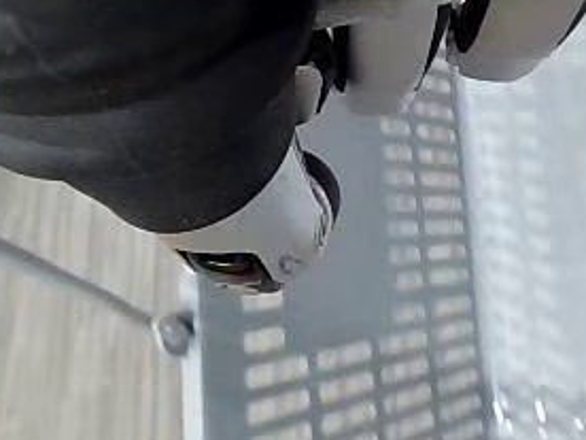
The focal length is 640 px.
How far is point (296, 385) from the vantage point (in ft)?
0.950

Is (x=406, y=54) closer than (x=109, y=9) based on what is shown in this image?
No

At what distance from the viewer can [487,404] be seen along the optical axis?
0.334m

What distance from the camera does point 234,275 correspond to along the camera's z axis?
119mm

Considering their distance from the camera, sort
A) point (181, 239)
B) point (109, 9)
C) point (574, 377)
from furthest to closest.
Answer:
1. point (574, 377)
2. point (181, 239)
3. point (109, 9)

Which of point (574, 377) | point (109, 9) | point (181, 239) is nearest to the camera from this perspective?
point (109, 9)

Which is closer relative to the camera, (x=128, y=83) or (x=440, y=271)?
(x=128, y=83)

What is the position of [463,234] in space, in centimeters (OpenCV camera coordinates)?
(8.9, 0.7, 34.1)

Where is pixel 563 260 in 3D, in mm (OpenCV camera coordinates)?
(128, 18, 315)

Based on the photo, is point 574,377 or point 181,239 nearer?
point 181,239

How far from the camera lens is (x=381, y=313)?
1.023ft

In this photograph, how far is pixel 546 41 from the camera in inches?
4.00

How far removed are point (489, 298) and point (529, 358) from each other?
3.3 cm

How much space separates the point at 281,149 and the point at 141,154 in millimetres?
22

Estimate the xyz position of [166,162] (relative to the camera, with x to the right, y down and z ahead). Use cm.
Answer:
(-1.4, -0.7, 7.2)

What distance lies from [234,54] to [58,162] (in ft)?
0.083

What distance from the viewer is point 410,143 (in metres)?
0.334

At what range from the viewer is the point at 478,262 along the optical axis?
340 mm

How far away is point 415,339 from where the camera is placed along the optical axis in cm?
32.2

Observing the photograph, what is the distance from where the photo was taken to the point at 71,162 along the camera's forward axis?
0.237 ft

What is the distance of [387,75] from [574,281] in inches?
9.48

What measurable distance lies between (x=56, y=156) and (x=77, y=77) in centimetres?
1.5

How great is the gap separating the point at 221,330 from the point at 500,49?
7.42 inches
